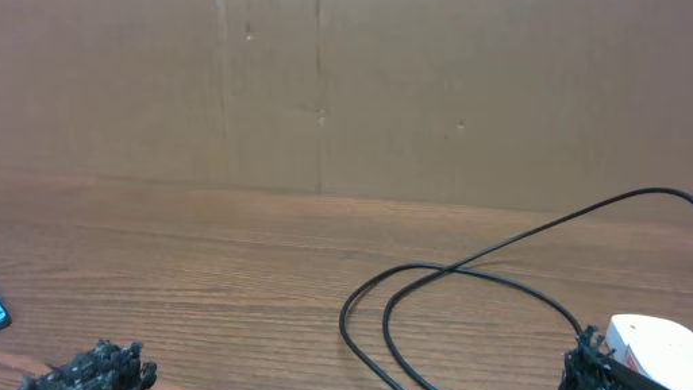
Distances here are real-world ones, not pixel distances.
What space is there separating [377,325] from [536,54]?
383mm

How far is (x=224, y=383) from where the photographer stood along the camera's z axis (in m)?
0.328

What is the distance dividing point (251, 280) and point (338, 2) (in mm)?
364

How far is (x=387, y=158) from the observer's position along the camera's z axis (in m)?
0.625

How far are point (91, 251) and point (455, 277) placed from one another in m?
0.417

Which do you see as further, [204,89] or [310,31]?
[204,89]

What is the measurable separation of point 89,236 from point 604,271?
602 millimetres

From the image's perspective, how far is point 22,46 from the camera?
0.681 meters

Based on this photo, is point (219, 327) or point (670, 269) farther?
point (670, 269)

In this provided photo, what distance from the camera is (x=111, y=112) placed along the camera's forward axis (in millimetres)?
691

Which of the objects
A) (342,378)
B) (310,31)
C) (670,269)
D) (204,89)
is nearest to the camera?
(342,378)

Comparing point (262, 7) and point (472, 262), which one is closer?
point (472, 262)

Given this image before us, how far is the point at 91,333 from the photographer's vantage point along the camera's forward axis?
0.381 meters

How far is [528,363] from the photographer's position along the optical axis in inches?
13.50

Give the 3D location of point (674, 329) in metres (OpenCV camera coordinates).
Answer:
(0.257, 0.106, 0.333)

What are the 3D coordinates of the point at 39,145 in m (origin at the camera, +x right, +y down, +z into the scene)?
(-0.515, -0.084, 0.743)

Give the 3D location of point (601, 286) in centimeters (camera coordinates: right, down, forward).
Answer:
(26.0, 9.4, 43.7)

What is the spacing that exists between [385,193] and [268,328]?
0.311 meters

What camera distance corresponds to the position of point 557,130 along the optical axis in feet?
1.837

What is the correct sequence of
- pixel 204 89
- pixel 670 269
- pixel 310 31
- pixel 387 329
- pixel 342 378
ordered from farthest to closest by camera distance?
pixel 204 89 > pixel 310 31 > pixel 670 269 > pixel 387 329 > pixel 342 378

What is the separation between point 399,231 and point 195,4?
1.352 feet

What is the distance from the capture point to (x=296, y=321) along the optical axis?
393 millimetres

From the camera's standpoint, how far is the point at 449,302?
0.416 m
